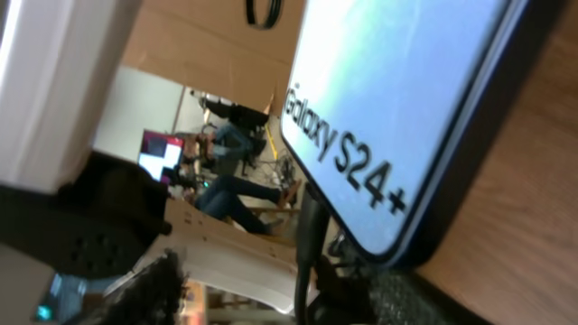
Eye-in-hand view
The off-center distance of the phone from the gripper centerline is 2 cm right.
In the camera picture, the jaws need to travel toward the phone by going up.
